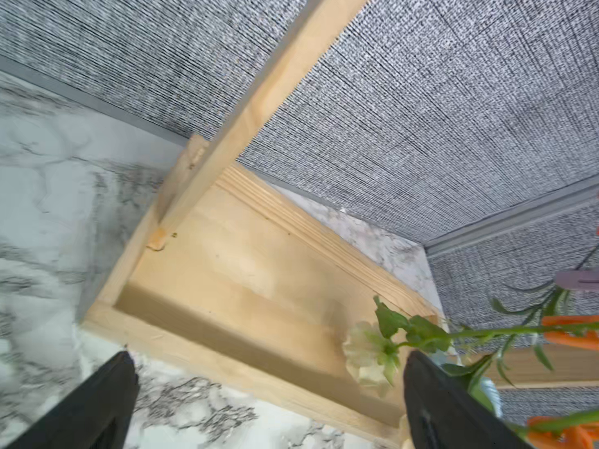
Prompt: Left or right of the gripper: the stem seen at (559, 425)? Format: JSON
Response: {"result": "right"}

Prompt: Using the camera on my hand, how far up or down is the stem seen at (559, 425) from where I point, in centimeters? Format: JSON Use signs: + is down.
Response: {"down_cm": 9.9}

Prompt: In the direction the gripper is pointing, how far off is the stem seen at (559, 425), in centimeters? Format: JSON
Response: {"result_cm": 3.0}

